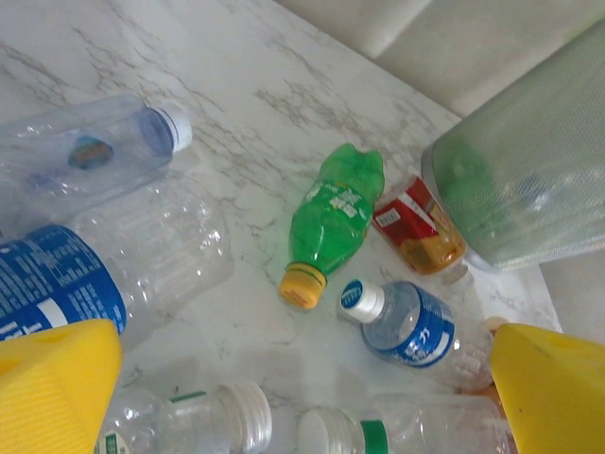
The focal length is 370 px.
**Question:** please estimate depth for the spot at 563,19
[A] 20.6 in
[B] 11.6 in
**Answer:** [A] 20.6 in

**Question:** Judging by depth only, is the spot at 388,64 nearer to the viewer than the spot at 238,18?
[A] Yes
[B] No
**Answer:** [B] No

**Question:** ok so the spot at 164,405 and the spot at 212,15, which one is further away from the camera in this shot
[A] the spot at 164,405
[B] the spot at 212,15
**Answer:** [B] the spot at 212,15

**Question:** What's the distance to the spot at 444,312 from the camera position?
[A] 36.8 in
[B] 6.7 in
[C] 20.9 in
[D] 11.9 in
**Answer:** [D] 11.9 in

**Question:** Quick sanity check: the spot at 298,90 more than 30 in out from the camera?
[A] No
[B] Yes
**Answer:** [A] No

